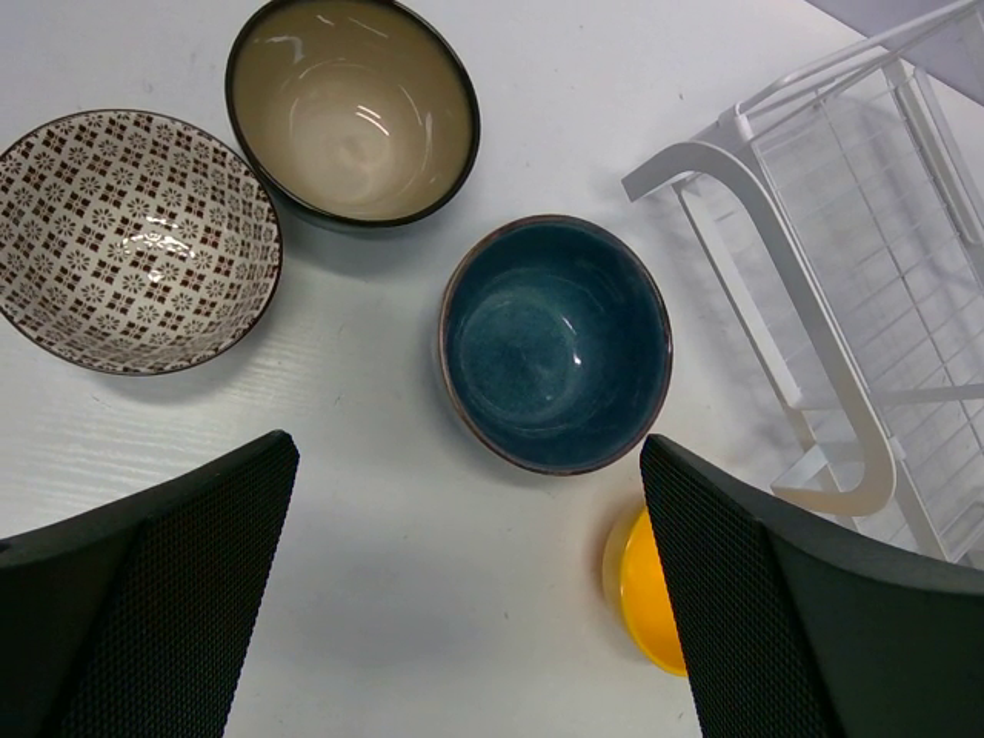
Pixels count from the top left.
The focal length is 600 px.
- Is the strip of image to the left of the brown-patterned bowl near [142, 246] wider than the strip to its right?
- no
- If you kept only the pixel columns with index below width / 2, would the brown-patterned bowl near [142, 246] still be visible?
- yes
